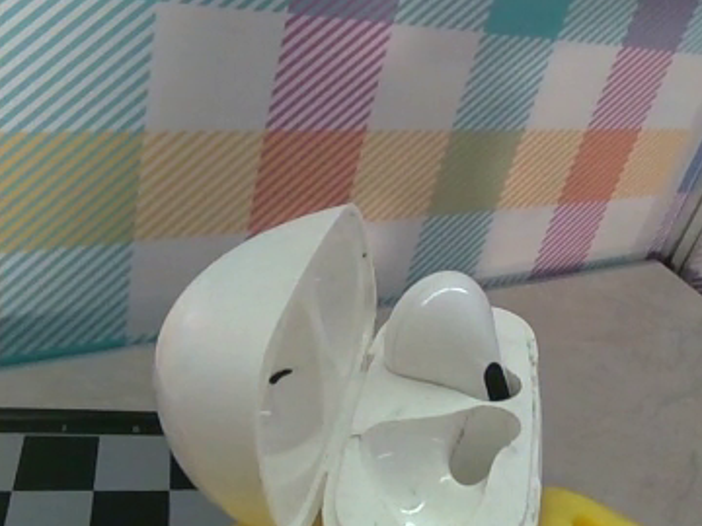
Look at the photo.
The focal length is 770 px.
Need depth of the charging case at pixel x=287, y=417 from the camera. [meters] Roughly 0.071 m.
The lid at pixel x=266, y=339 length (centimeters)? Roughly 3.2 cm.
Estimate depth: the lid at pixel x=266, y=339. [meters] Roughly 0.067 m.
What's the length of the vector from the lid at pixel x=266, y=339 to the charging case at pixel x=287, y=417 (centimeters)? Roughly 0.9 cm.
